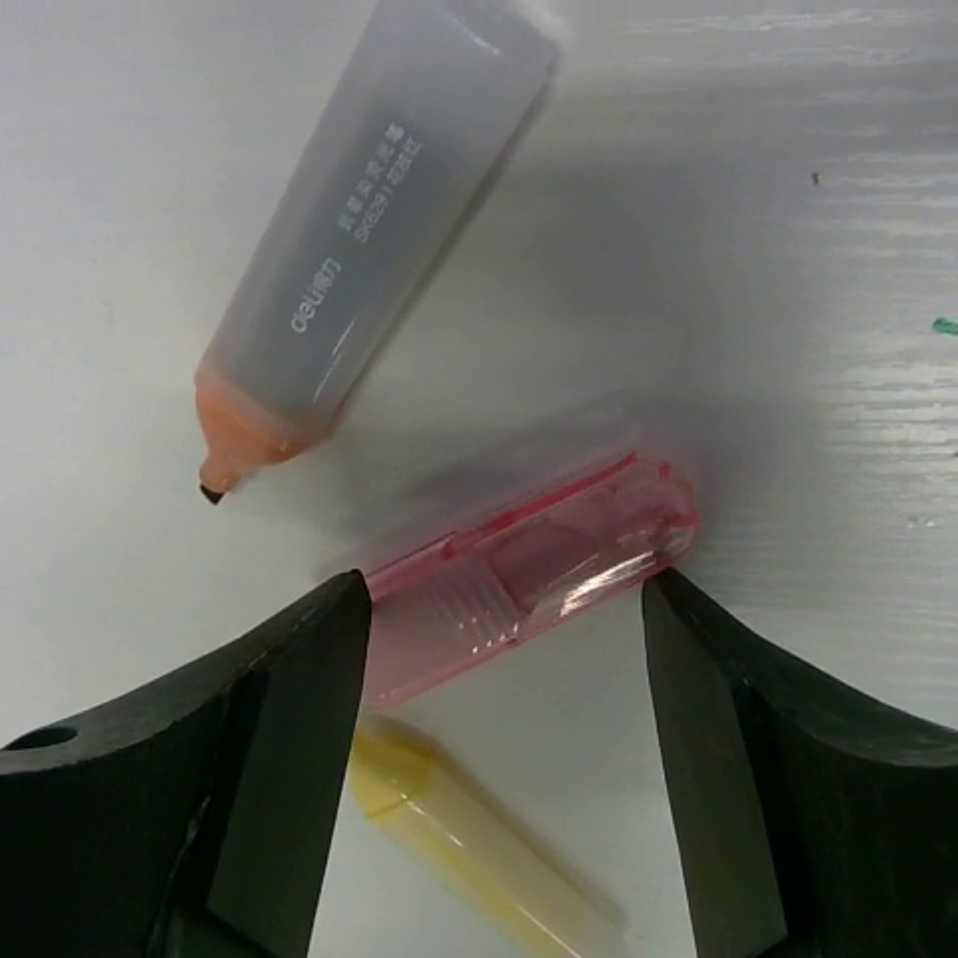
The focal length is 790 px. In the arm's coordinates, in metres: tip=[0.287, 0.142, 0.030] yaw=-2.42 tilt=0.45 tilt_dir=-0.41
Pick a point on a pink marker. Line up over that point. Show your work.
Pink marker: pixel (529, 575)
Going straight down, the gripper lands at: (508, 580)
Offset right in the picture ≈ 0.003 m
Offset up in the picture ≈ 0.001 m
Picture right, in the arm's axes = (cos(yaw), sin(yaw)) = (cos(-2.42), sin(-2.42)) = (-0.751, -0.661)
Picture up, in the arm's axes = (-sin(yaw), cos(yaw)) = (0.661, -0.751)
Move = offset right * picture right + offset up * picture up = 0.003 * (-0.751, -0.661) + 0.001 * (0.661, -0.751) = (-0.002, -0.003) m
Target = tip + move = (0.287, 0.142) + (-0.002, -0.003) = (0.285, 0.139) m
Length of the move = sqrt((-0.002)^2 + (-0.003)^2) = 0.004 m
Lined up before the move (within 0.02 m)? 0.004 < 0.02, so yes
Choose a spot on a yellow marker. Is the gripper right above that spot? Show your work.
Yellow marker: pixel (472, 841)
Going straight down, the gripper lands at: (508, 580)
Offset right in the picture ≈ -0.012 m
Offset up in the picture ≈ -0.077 m
Picture right, in the arm's axes = (cos(yaw), sin(yaw)) = (cos(-2.42), sin(-2.42)) = (-0.751, -0.661)
Picture up, in the arm's axes = (-sin(yaw), cos(yaw)) = (0.661, -0.751)
Move = offset right * picture right + offset up * picture up = -0.012 * (-0.751, -0.661) + (-0.077) * (0.661, -0.751) = (-0.042, 0.066) m
Target = tip + move = (0.287, 0.142) + (-0.042, 0.066) = (0.245, 0.208) m
Length of the move = sqrt((-0.042)^2 + 0.066^2) = 0.078 m
Lined up (within 0.02 m)? 0.078 >= 0.02, so no
